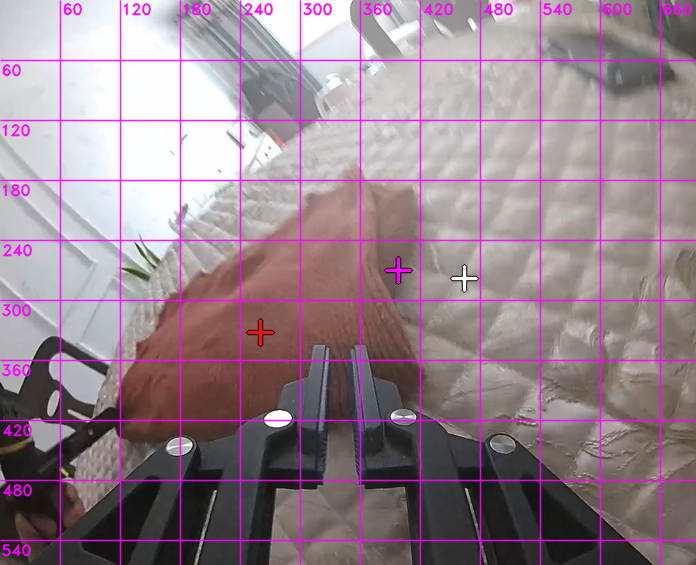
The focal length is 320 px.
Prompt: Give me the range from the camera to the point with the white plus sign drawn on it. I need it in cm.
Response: 15.1

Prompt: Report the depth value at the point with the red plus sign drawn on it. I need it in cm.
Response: 18.6

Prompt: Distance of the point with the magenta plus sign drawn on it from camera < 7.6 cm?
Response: Nope

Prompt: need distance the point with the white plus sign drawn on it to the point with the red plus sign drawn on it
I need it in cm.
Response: 11.9

